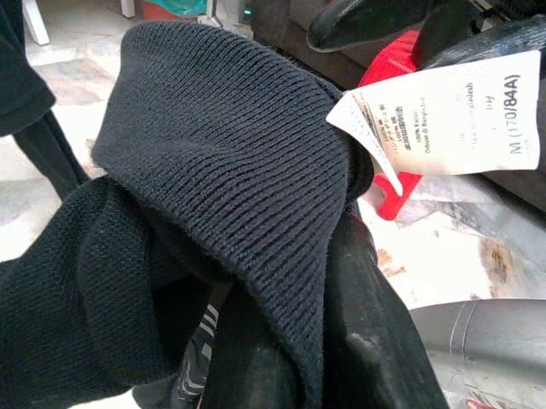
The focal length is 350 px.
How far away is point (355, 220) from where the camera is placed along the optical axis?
0.246ft

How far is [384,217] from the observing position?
3.109 feet

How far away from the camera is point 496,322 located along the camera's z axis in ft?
0.973

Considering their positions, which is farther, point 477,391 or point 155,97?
point 477,391

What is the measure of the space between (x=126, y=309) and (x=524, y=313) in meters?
0.330

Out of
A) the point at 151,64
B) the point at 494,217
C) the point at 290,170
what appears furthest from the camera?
the point at 494,217

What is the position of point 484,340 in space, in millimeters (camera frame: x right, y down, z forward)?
(176, 115, 294)

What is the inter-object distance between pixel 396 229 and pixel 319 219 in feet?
3.074

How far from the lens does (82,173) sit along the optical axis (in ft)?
2.204

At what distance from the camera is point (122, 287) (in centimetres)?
6.9

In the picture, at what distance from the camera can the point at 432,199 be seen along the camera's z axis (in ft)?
3.292

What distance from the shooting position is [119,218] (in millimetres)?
71

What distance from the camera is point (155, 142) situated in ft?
0.250

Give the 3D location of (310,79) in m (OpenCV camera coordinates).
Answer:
(0.008, -0.029, 0.080)

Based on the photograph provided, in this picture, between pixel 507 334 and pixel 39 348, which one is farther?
pixel 507 334

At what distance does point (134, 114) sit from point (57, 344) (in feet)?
0.188

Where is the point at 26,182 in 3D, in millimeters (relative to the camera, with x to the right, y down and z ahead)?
(-637, -58, 863)

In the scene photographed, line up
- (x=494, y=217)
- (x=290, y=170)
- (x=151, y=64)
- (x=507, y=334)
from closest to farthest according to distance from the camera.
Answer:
(x=290, y=170) → (x=151, y=64) → (x=507, y=334) → (x=494, y=217)

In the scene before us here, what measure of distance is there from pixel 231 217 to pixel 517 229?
1191mm

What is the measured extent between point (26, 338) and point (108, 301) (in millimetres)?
29

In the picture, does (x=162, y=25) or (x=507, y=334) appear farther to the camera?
(x=507, y=334)

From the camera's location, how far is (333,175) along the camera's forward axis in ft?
0.238

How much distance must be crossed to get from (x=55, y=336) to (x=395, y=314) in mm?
76
